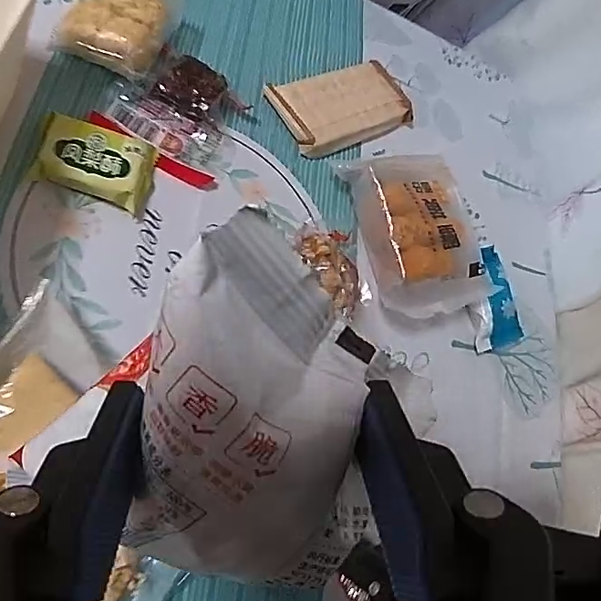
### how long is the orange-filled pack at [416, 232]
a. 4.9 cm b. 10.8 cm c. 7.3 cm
b. 10.8 cm

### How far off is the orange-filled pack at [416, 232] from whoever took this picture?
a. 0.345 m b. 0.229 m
a. 0.345 m

